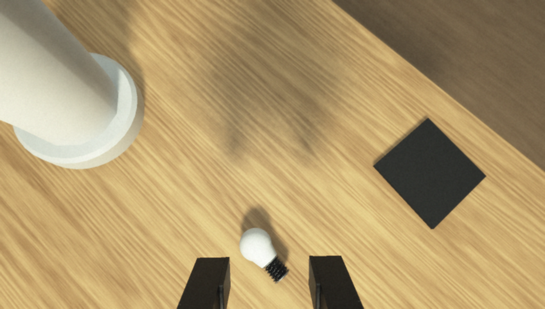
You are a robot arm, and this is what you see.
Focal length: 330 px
Camera-to-bulb seen at column 262, row 253 range?
Answer: Approximately 8.7 inches.
How far past the fingertips, in the pointing direction, is the tile seen at column 429, row 172?
Answer: Approximately 4.0 inches.
how far ahead along the gripper direction is the spot at pixel column 389, row 139
Answer: Approximately 4.7 inches.
What's the sideways correction so the jaws line up with the tile seen at column 429, row 172?
Answer: Right: 5.0 inches.
Should the end effector go left or right so it's aligned with the spot at pixel column 325, row 176?
Answer: Right.
in the cam frame, jaws up or down toward the tile seen at column 429, row 172
Answer: Up.
What two moves in the plane normal to the approach direction would put the TCP in line with the spot at pixel column 415, row 282?
Answer: Right: 4.2 inches and down: 2.0 inches.
